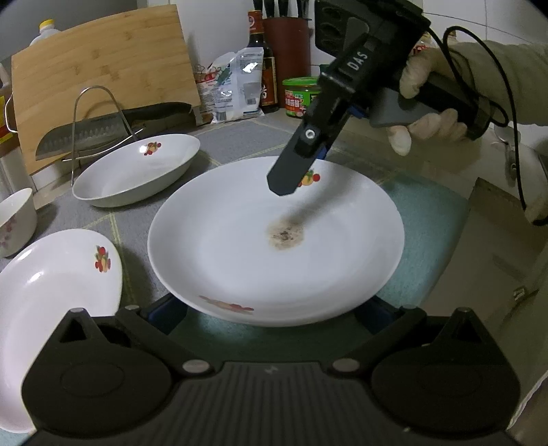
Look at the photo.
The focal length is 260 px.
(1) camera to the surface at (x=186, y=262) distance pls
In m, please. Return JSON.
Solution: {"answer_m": 0.167}
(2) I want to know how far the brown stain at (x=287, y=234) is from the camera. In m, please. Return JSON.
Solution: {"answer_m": 0.198}
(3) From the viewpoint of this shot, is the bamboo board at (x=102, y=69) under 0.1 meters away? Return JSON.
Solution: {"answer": false}
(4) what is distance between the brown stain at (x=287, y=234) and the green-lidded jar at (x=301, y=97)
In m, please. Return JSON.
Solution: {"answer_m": 0.359}
